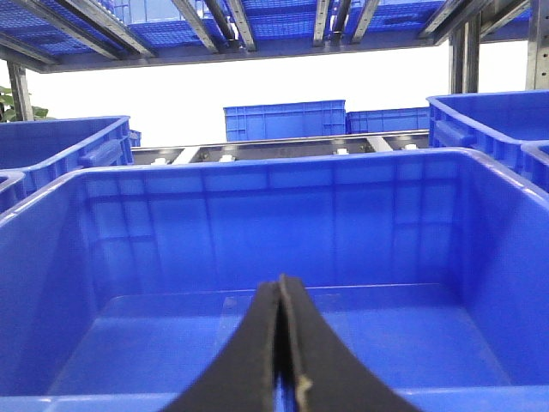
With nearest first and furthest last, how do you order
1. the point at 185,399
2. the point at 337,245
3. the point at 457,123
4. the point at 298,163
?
the point at 185,399
the point at 298,163
the point at 337,245
the point at 457,123

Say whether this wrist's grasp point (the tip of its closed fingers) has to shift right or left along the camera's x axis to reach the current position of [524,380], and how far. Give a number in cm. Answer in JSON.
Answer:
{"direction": "right", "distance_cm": 19.7}

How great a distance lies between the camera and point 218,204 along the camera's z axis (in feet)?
1.510

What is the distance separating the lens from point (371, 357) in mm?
394

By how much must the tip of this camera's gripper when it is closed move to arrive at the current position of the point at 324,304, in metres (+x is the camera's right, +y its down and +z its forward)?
(0.055, 0.087, 0.351)

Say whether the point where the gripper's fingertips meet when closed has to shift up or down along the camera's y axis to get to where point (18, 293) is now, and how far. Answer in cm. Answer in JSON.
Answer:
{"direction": "down", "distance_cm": 4.7}

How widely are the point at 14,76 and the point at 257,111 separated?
1271 mm

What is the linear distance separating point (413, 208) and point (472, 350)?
5.81 inches

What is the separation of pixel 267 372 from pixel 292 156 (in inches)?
42.29

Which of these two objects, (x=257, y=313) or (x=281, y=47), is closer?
(x=257, y=313)

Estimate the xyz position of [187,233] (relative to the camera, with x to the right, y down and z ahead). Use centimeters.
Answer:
(-9.5, 4.1, 47.4)

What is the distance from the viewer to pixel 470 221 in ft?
1.392

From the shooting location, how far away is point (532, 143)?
43.9 centimetres

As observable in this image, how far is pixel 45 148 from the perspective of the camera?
797 millimetres

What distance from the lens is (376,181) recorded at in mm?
445

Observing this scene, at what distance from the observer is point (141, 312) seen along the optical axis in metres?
0.478

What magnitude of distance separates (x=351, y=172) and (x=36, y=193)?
307mm

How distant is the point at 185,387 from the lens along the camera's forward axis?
376 mm

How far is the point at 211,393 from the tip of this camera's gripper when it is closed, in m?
0.052

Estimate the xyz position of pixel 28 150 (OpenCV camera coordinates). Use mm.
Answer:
(-456, -85, 799)

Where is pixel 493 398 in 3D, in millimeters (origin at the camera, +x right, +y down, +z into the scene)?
(79, 73, 153)

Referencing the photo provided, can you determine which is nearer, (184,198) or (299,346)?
(299,346)

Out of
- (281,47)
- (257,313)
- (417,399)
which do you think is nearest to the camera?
(257,313)

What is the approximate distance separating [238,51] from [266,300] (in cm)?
207.2

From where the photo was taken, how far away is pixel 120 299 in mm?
503

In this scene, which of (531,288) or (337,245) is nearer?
(531,288)

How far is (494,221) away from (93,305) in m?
0.417
